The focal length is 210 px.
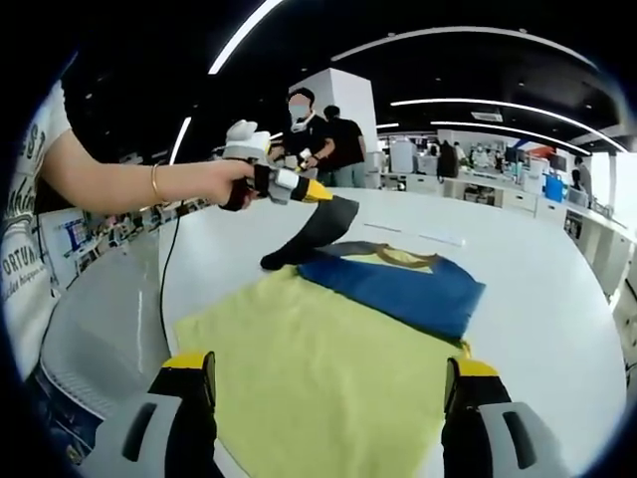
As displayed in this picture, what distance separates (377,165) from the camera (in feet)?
7.95

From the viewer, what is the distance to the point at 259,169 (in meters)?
0.25

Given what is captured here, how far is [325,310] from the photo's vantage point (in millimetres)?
290

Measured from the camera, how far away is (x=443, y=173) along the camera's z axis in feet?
6.26

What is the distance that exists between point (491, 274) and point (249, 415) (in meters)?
0.43

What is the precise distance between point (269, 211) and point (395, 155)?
1.93 meters

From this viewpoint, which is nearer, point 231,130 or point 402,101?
point 231,130

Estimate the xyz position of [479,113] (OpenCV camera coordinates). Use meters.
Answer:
(3.963, -3.788, 3.409)

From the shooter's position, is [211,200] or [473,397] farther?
[211,200]

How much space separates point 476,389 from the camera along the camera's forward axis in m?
0.06

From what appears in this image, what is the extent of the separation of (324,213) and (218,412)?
31.6 centimetres

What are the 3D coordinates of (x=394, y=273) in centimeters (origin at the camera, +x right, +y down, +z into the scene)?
(11.6, 2.6, 35.0)

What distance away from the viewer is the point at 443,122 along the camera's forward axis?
171.74 inches

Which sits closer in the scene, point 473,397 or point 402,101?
point 473,397

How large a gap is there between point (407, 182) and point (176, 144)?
4.94 metres

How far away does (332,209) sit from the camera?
34.0 centimetres

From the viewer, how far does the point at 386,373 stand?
187mm
